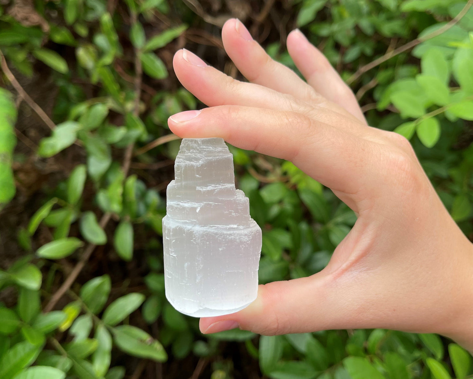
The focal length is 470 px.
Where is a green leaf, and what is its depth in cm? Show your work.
Position in the image: (138, 343)
Opposite edges: (113, 330), (167, 357)
Size in pixels = sqrt((167 - 113)^2 + (357 - 330)^2) = 60 px
Actual size ≈ 3.2 cm
Depth = focal length * actual size / size in pixels = 470 * 3.2 / 60 = 25.1 cm
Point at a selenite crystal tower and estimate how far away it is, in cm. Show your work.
Position in the image: (208, 233)
Opposite edges: (201, 138), (215, 314)
Size in pixels = sqrt((215 - 201)^2 + (314 - 138)^2) = 177 px
Actual size ≈ 6.9 cm
Depth = focal length * actual size / size in pixels = 470 * 6.9 / 177 = 18.3 cm
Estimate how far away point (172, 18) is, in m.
0.345
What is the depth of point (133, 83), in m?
0.323
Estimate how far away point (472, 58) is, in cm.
20.2
